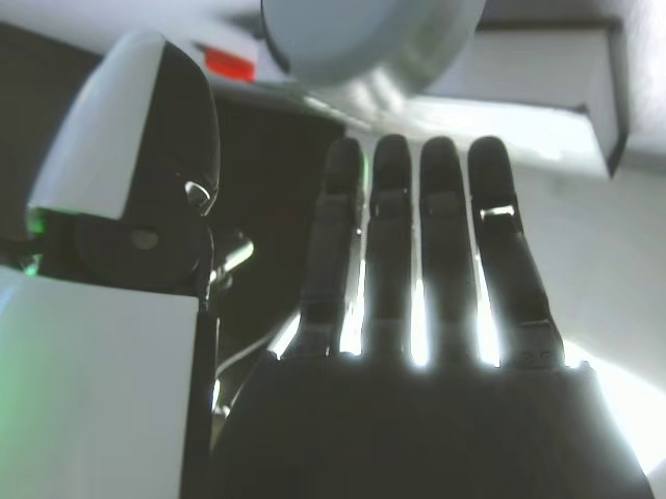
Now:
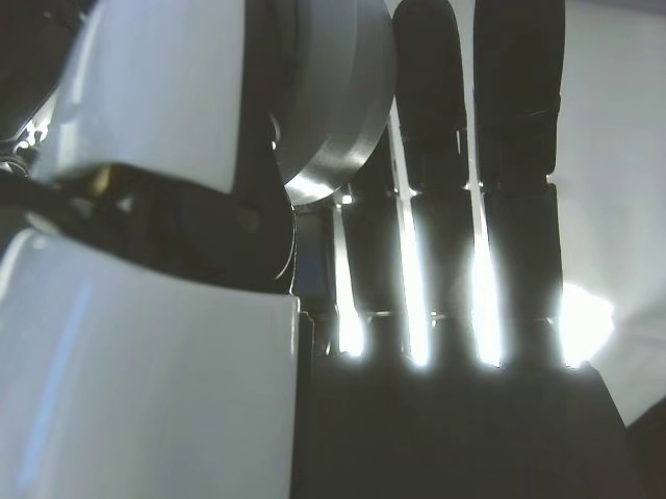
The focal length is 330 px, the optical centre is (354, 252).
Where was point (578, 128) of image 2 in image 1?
[650, 265]
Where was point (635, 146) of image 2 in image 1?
out of view
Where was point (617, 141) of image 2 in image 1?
out of view
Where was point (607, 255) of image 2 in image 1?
out of view
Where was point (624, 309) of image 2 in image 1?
out of view
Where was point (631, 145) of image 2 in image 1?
out of view
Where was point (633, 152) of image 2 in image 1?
out of view
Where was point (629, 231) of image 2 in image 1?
out of view
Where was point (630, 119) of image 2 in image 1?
out of view
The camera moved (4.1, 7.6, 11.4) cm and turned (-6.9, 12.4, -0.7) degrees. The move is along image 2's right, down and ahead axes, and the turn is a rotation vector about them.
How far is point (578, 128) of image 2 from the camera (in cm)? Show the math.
Same point in image 1: (650, 265)
Lens distortion: too large to triangulate
Depth by eye ≈ 26.1 cm
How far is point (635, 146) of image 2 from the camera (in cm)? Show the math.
Same point in image 1: out of view, so can't triangulate
Depth by eye ≈ 24.7 cm
